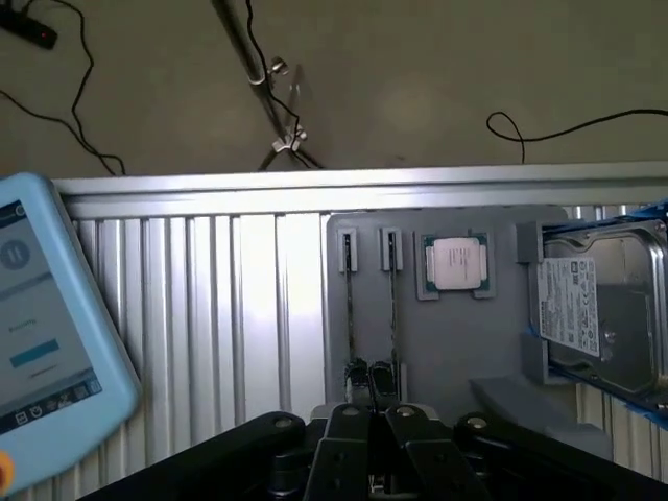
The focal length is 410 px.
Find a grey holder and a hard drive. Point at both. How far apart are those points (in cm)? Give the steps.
Grey holder: pixel (459, 346), depth ≈ 34.3 cm
Hard drive: pixel (595, 314), depth ≈ 24.9 cm
Gap across the image ≈ 6.8 cm
Depth gap = 34.3 − 24.9 = 9.4 cm
Distance = √(gap across the image² + depth gap²) = √(6.8² + 9.4²) = 11.6 cm
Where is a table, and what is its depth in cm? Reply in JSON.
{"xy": [231, 314], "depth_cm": 35.5}
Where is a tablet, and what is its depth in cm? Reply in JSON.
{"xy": [42, 346], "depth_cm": 31.6}
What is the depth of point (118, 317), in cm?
35.3
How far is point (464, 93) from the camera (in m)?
1.210
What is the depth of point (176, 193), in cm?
35.9
